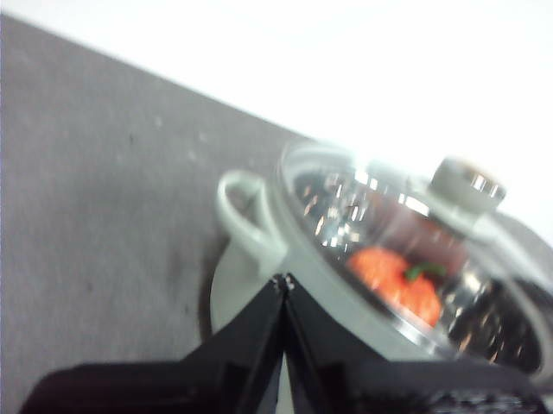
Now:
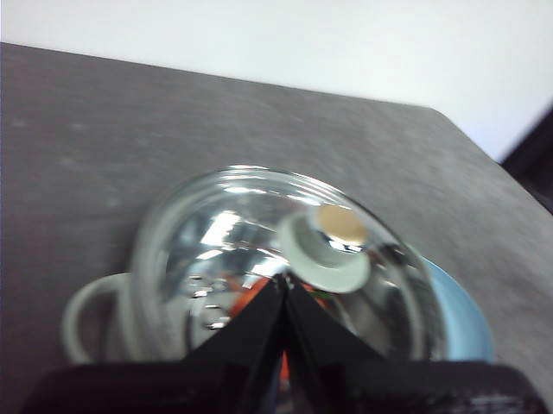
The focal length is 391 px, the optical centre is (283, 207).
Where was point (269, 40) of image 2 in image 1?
[372, 112]
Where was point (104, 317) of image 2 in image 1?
[205, 265]
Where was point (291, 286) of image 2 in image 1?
on the gripper
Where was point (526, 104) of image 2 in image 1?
out of view
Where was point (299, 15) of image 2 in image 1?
[404, 95]
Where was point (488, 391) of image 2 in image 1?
on the gripper
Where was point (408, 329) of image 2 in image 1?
[532, 327]
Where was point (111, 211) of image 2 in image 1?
hidden
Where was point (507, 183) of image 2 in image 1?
out of view
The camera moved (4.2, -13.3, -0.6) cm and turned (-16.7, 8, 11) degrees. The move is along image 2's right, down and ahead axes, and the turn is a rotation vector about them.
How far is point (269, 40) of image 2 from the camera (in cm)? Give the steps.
In image 1: (372, 112)
Lens distortion: small
Without the rotation = (372, 112) rotated by (16.7, -8, -11) degrees = (290, -30)
Parallax in y = -30 − 40 = -70 px
Pixels from centre = -30 − 207 = -237 px
Depth = (focal length × move down − pixels from centre × move ahead) / parallax = (391 × (-13.3) − (-237) × (-0.6)) / (-70) = (-5200.3 − 142.2) / (-70) = -5342.5 / (-70) = 76.3 cm
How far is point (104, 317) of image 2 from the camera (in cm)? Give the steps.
In image 1: (205, 265)
Lens distortion: small
Without the rotation = (205, 265) rotated by (16.7, -8, -11) degrees = (149, 171)
Parallax in y = 171 − 317 = -146 px
Pixels from centre = 171 − 207 = -36 px
Depth = (focal length × move down − pixels from centre × move ahead) / parallax = (391 × (-13.3) − (-36) × (-0.6)) / (-146) = (-5200.3 − 21.6) / (-146) = -5221.9 / (-146) = 35.8 cm
